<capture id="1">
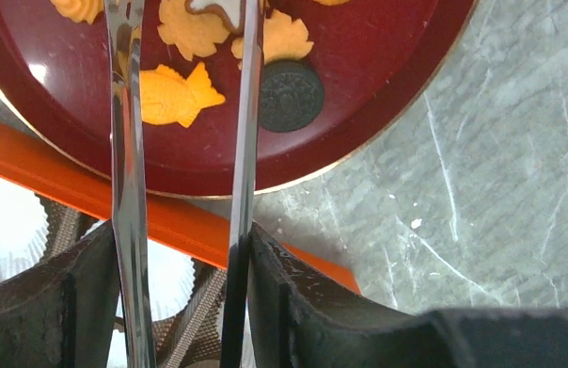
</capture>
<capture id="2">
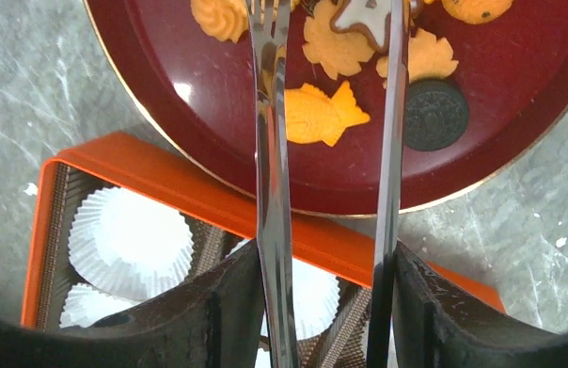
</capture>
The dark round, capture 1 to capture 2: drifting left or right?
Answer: Right.
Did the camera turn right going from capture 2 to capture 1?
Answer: Yes.
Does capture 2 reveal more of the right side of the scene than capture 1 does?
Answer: No.
